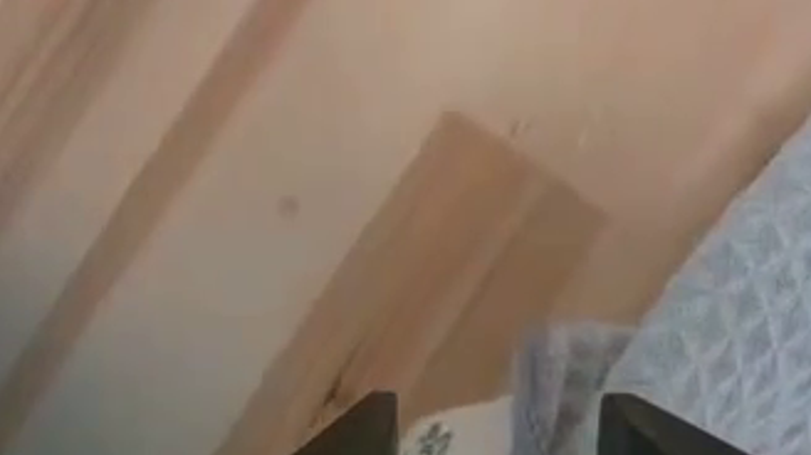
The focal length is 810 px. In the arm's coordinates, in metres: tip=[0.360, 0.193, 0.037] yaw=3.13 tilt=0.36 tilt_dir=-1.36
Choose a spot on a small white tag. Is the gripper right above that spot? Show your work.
Small white tag: at (456, 448)
Where the gripper would land: (501, 378)
Error right in the picture ≈ -0.008 m
Error up in the picture ≈ -0.013 m
Picture right, in the arm's axes = (cos(yaw), sin(yaw)) = (cos(3.13), sin(3.13)) = (-1.000, 0.012)
Picture up, in the arm's axes = (-sin(yaw), cos(yaw)) = (-0.012, -1.000)
Move = error right · picture right + error up · picture up = -0.008 · (-1.000, 0.012) + (-0.013) · (-0.012, -1.000) = (0.008, 0.013) m
Target = tip + move = (0.360, 0.193) + (0.008, 0.013) = (0.368, 0.206) m
Distance to move = √(0.008² + 0.013²) = 0.015 m
Lined up (within 0.02 m)? 0.015 < 0.02, so yes
